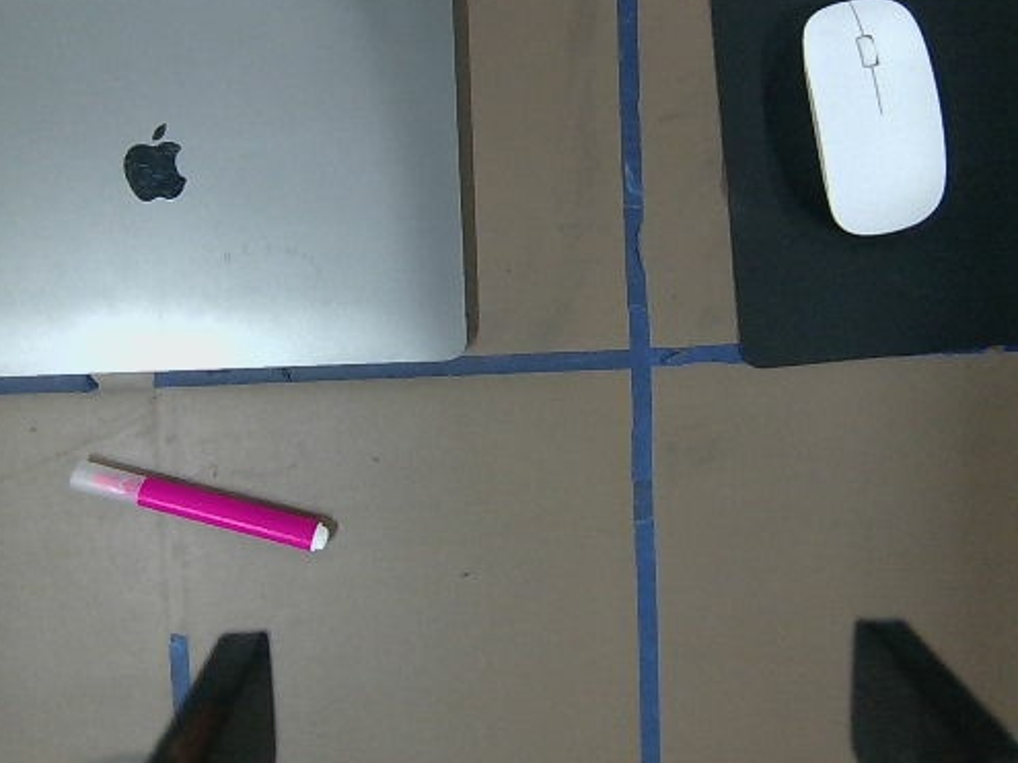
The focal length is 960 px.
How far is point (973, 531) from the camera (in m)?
0.49
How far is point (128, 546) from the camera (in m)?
0.50
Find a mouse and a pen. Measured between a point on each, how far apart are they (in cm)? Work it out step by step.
Mouse: pixel (881, 138), depth ≈ 45.0 cm
Pen: pixel (163, 496), depth ≈ 49.1 cm
Offset in the image plane ≈ 39.3 cm
Depth offset = 49.1 − 45.0 = 4.1 cm
Distance = √(offset in the image plane² + depth offset²) = √(39.3² + 4.1²) = 39.5 cm
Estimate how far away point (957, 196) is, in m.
0.47
